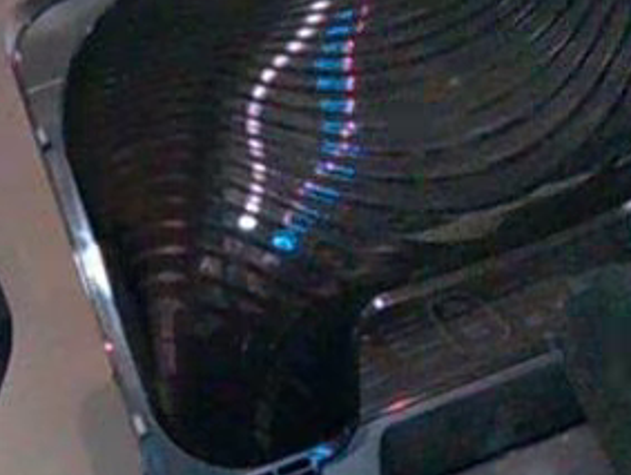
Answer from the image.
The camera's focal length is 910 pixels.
lens-to-spot at <268, 215> distance ... 56.2 cm
the spot at <268, 215> ↔ the spot at <177, 273> distance ... 6.7 cm
true distance the spot at <319, 320> to the spot at <335, 306> ... 1.2 cm
the spot at <362, 224> distance from the spot at <181, 166> ... 12.0 cm
the spot at <562, 159> depth ... 57.8 cm
distance camera to the spot at <319, 320> ... 55.8 cm
camera-to-spot at <362, 224> distance ... 56.4 cm
the spot at <335, 306> depth value ... 55.8 cm
